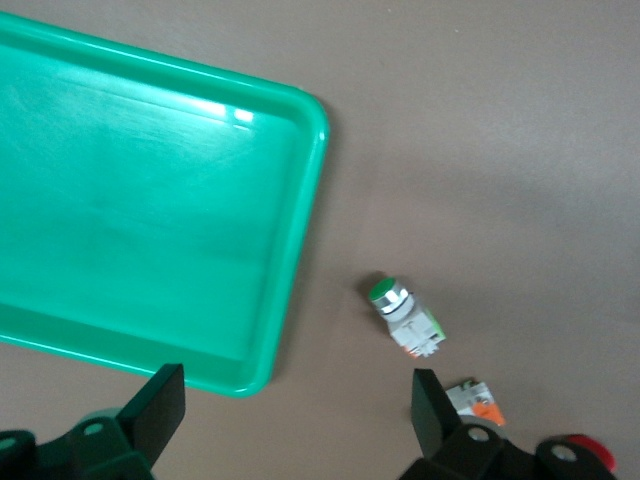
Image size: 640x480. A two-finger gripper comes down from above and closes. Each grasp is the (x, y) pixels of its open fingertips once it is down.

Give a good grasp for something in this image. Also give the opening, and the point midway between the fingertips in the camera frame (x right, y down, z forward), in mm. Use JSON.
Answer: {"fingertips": [[377, 328], [428, 288]], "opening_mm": 52, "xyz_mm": [64, 52, 312]}

